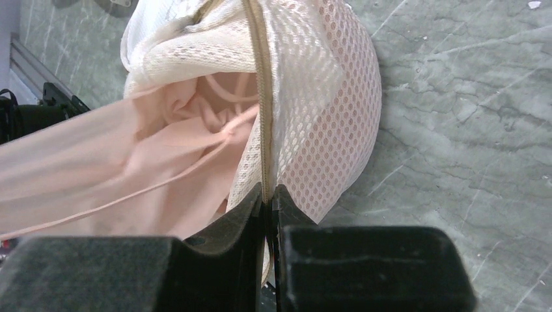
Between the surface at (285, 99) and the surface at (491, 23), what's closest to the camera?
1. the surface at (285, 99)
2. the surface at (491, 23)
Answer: 1
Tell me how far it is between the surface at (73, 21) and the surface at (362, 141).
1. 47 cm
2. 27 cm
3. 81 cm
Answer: 1
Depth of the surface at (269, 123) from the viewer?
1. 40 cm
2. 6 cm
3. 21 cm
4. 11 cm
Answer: 4
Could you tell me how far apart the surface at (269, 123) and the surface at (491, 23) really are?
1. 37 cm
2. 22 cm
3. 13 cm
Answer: 3
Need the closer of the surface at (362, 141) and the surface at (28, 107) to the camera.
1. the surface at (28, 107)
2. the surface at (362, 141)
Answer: 2
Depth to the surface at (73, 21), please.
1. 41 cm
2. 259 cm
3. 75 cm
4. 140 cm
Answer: 1
